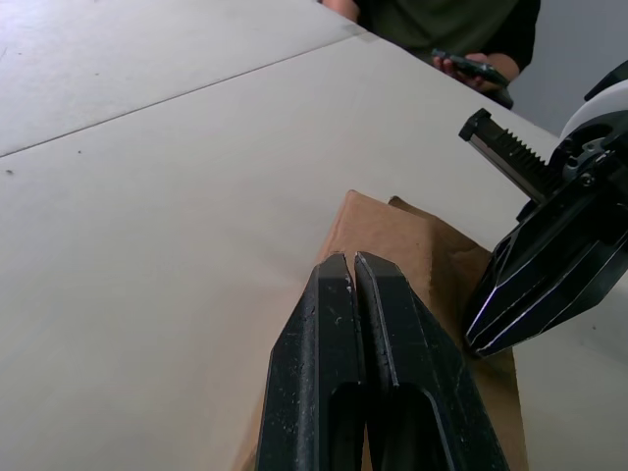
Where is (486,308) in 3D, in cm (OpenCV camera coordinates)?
(4.9, 2.1, 10.9)

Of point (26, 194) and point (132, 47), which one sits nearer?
point (26, 194)

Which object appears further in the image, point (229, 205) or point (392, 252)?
point (229, 205)

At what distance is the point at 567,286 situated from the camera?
10.9 cm

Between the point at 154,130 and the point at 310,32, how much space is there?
292 mm

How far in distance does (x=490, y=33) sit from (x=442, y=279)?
944mm

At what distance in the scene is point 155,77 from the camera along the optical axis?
0.887ft

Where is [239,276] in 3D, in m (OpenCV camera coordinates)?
(-0.034, 0.019, 0.177)

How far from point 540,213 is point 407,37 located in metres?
0.87

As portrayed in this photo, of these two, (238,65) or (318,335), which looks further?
(238,65)

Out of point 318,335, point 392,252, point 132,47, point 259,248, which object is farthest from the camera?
point 132,47

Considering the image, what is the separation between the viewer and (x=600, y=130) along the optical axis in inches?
5.72

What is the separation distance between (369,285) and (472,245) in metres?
0.08

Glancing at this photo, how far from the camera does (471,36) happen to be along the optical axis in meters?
0.86

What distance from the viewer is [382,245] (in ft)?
0.42

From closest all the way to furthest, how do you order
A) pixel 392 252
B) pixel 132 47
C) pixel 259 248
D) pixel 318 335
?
pixel 318 335 → pixel 392 252 → pixel 259 248 → pixel 132 47

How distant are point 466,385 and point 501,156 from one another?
0.14m

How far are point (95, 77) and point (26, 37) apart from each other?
0.180ft

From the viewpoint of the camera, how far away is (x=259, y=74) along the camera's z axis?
1.074 ft

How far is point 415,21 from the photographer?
0.85m

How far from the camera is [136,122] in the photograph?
23.0 centimetres

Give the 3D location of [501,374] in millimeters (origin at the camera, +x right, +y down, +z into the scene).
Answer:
(57, 43, 116)

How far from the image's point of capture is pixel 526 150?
0.17 m
